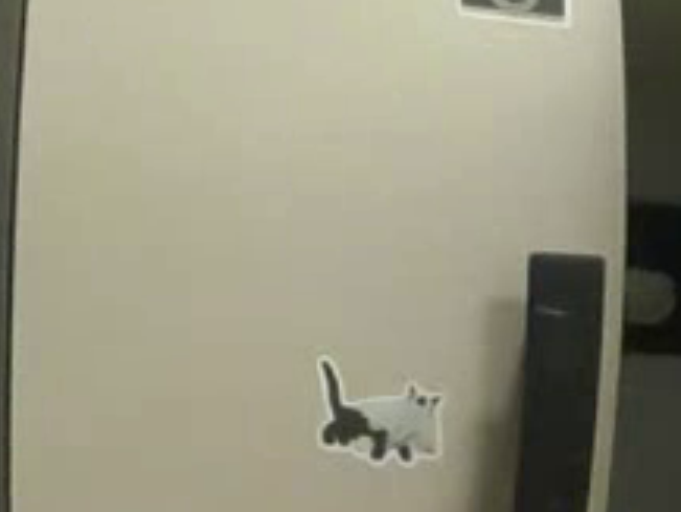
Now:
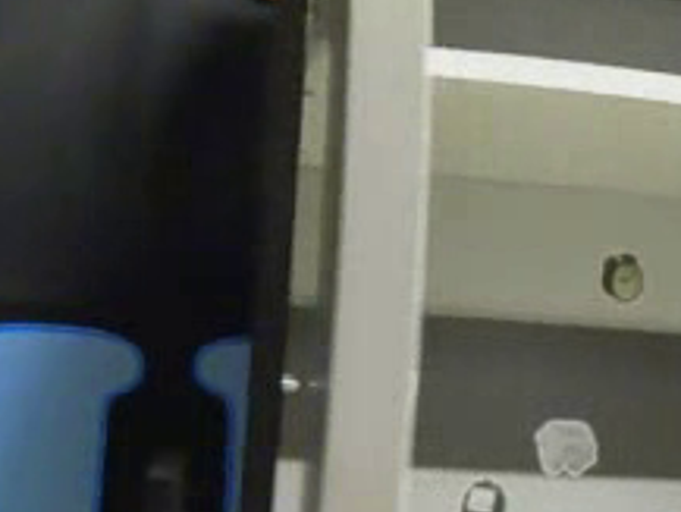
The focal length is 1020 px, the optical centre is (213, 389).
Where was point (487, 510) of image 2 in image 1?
hidden
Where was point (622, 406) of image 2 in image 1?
hidden
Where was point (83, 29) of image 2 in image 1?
out of view
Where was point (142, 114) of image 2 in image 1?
out of view
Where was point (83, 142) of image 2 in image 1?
out of view
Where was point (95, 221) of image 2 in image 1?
out of view
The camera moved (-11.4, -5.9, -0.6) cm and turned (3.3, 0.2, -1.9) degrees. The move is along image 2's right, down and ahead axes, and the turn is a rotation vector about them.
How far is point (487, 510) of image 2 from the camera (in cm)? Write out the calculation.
In image 1: hidden, so can't triangulate
Depth by eye ≈ 75.9 cm
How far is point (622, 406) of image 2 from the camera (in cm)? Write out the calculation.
In image 1: hidden, so can't triangulate
Depth by eye ≈ 74.4 cm
